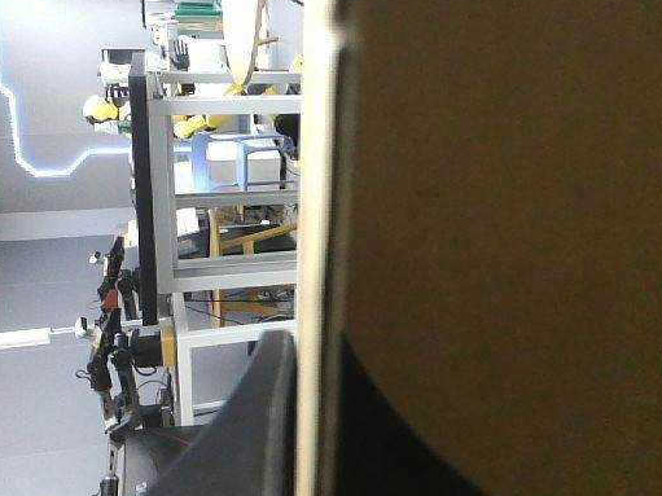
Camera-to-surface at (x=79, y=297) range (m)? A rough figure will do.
About 4.8 m.
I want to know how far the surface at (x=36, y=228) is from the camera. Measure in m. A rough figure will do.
About 5.4 m.
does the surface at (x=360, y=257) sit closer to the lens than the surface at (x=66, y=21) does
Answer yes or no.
Yes.
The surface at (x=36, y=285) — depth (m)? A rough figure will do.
About 4.9 m.
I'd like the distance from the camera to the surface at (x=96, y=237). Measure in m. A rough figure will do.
About 5.5 m.
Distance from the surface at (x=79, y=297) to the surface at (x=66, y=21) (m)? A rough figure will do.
About 2.1 m.
